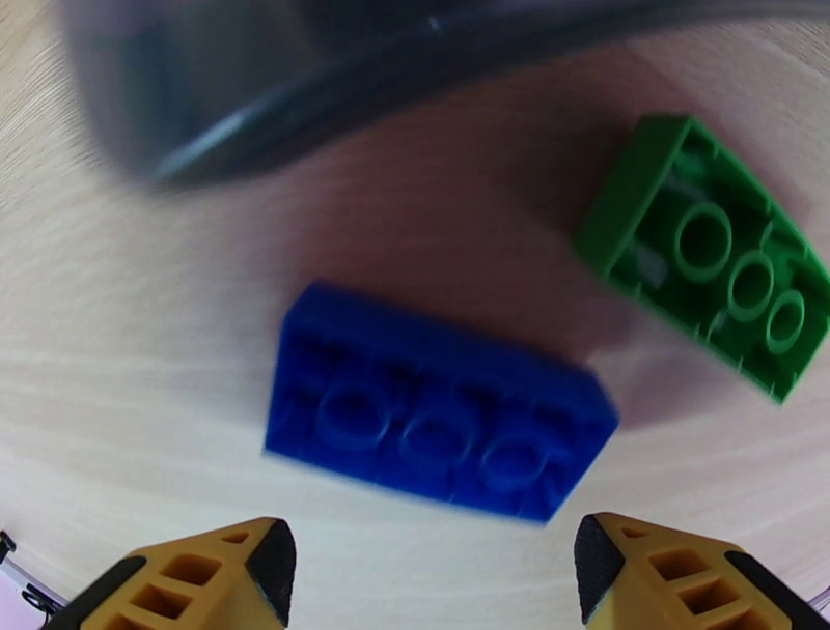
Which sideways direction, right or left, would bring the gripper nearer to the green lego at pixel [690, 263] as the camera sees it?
Right
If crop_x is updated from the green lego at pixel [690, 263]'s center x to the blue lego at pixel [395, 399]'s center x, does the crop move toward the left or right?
Left
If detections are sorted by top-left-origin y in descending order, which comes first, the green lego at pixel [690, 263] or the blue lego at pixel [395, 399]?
The blue lego
